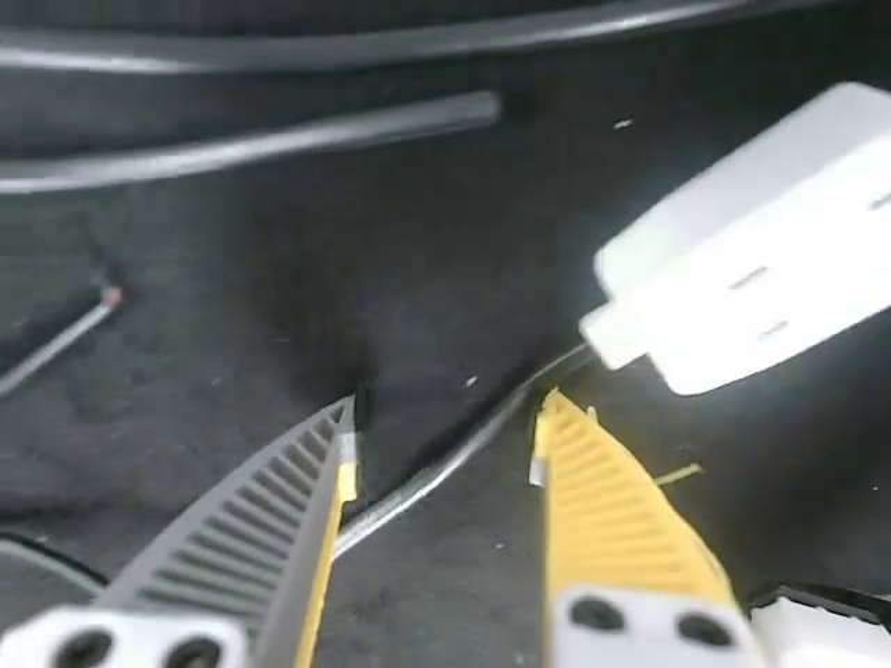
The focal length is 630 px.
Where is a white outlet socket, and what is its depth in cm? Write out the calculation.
Position in the image: (759, 285)
Edge pixels: (706, 170), (821, 341)
Size in pixels = √((821 − 706)² + (341 − 170)²) = 206 px
Real size ≈ 3.5 cm
Distance from the camera = focal length × real size / size in pixels = 630 × 3.5 / 206 = 10.7 cm
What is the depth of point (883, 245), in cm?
9.9
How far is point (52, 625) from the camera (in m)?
0.071
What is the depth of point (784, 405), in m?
0.143
